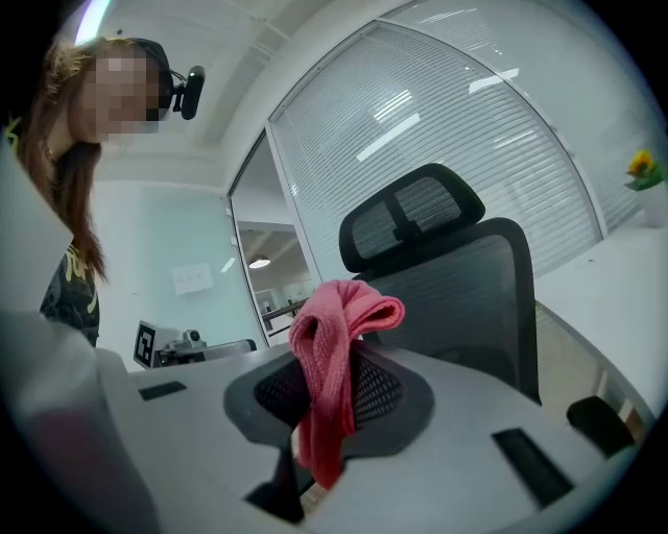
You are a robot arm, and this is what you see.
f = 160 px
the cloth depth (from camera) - 84 millimeters.
